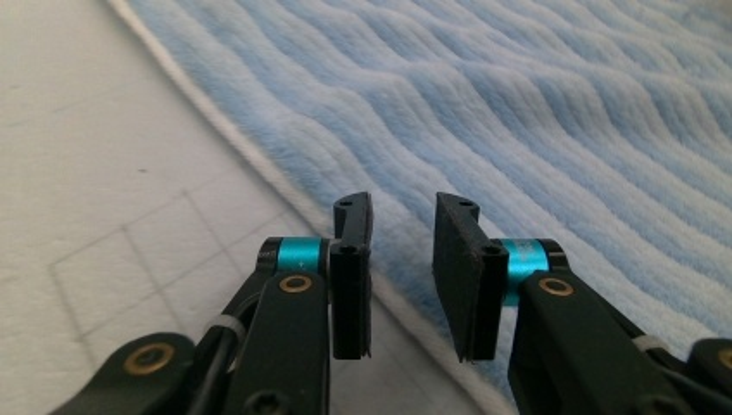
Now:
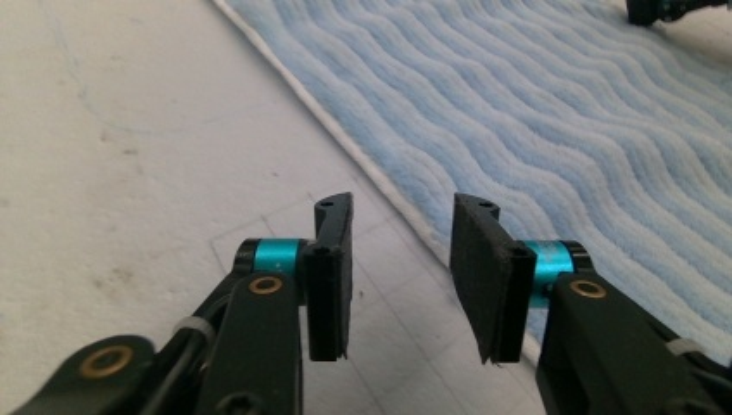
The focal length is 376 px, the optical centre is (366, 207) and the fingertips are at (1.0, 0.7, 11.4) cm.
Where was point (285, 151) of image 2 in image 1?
[154, 139]
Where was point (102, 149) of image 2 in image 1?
out of view
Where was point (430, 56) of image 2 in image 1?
[334, 4]
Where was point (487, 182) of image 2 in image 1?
[394, 153]
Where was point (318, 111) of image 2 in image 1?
[186, 86]
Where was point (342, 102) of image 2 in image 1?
[215, 72]
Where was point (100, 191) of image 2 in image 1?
out of view
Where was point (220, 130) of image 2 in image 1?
[71, 120]
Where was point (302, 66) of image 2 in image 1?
[172, 30]
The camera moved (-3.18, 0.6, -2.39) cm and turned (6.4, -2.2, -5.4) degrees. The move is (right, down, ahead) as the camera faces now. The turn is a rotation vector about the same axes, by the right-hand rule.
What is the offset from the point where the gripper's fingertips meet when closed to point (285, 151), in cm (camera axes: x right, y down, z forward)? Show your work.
Match in image 1: (154, 139)
Lens distortion: small
With the camera's turn undone = (154, 139) rotated by (-6.4, 2.2, 5.4) degrees = (181, 164)
Parallax in x = 181 - 285 = -104 px
Pixels from centre = 181 - 366 = -185 px
Depth = (focal length * move right - pixels from centre * move ahead) / parallax = (376 * (-3.18) - (-185) * (-2.39)) / (-104) = (-1195.68 - 442.15) / (-104) = -1637.83 / (-104) = 15.7 cm
Right of the camera = (x - centre x) * depth / focal length = (285 - 366) * 15.7 / 376 = -3.4 cm
Down from the camera = (y - centre y) * depth / focal length = (151 - 207) * 15.7 / 376 = -2.3 cm
From the fingertips = (right, down, depth) - fingertips = (-3.4, -2.3, 15.7) - (1.0, 0.7, 11.4) = (-4.4, -3.0, 4.3) cm
Would closing now pinch that exact spot? no
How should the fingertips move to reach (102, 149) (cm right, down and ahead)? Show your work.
Match in image 1: out of view, so can't triangulate
Depth: about 14.5 cm
Right of the camera = (x - centre x) * depth / focal length = (102 - 366) * 14.5 / 376 = -10.2 cm
Down from the camera = (y - centre y) * depth / focal length = (149 - 207) * 14.5 / 376 = -2.2 cm
From the fingertips = (right, down, depth) - fingertips = (-10.2, -2.2, 14.5) - (1.0, 0.7, 11.4) = (-11.2, -2.9, 3.1) cm
Would closing now pinch that exact spot? no
